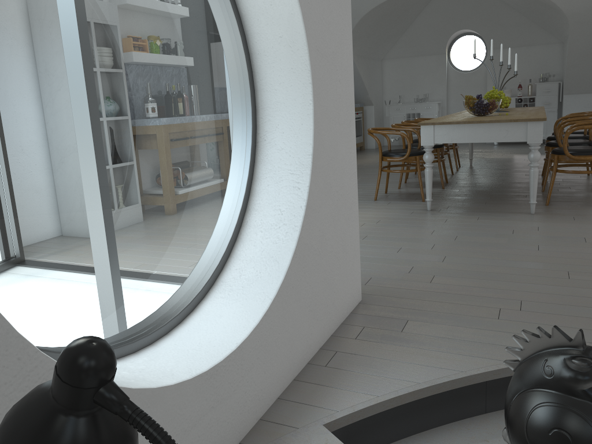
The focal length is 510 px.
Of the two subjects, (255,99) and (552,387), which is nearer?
(552,387)

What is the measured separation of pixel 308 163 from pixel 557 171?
3365 millimetres

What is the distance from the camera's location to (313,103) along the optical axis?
2024mm

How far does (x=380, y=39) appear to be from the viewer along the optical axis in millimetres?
9993

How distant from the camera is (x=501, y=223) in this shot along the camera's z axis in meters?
4.06

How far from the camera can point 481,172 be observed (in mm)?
6747

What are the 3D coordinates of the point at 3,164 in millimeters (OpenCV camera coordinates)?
(-10230, -1473, 17903)

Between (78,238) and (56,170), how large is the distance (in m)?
2.62

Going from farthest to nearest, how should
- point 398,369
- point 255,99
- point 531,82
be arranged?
point 531,82, point 255,99, point 398,369

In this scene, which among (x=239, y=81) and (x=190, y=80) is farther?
(x=190, y=80)

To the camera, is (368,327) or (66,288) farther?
(66,288)

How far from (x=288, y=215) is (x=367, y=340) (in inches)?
26.4

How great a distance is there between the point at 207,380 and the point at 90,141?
17.4 metres

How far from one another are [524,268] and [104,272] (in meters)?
16.5

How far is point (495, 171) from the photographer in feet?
22.1

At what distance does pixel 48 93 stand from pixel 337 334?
1925cm

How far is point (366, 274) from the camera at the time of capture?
9.98ft

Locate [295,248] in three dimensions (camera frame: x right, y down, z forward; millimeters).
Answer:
(-3, 155, 1912)

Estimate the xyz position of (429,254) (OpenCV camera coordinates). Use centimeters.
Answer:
(88, 31, 337)

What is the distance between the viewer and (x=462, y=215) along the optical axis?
14.4 ft

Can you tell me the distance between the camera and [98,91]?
4316 centimetres

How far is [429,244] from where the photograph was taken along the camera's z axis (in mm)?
3600

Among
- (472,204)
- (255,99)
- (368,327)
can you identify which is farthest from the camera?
(472,204)
